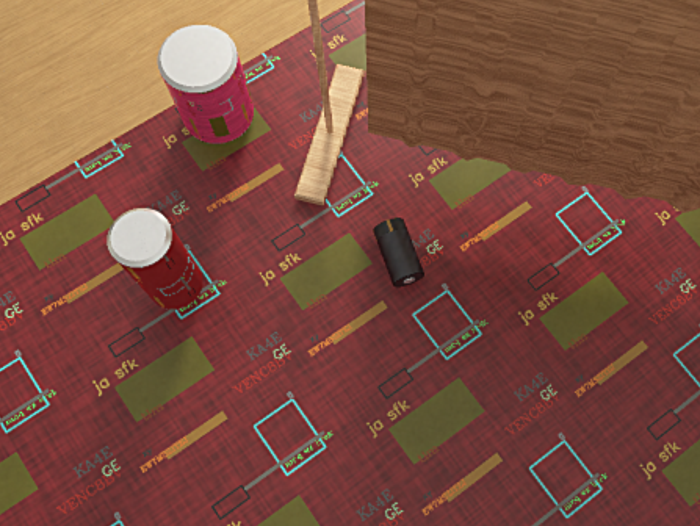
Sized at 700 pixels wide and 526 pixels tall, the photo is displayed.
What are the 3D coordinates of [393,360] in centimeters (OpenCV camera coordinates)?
(4.3, 9.4, 81.1)

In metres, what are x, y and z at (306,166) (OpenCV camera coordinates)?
(-0.044, -0.099, 0.870)

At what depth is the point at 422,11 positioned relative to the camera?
63.4cm

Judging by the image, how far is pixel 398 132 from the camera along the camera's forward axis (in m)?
0.814

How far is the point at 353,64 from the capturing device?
92.2 centimetres

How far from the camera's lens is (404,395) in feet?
2.623

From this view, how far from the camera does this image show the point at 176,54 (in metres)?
0.805

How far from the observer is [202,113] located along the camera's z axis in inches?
32.76

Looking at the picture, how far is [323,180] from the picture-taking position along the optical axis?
0.864 meters

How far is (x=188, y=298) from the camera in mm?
821

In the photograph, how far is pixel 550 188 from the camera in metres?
0.864

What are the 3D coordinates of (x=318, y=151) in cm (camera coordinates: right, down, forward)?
(-3.1, -11.6, 87.6)
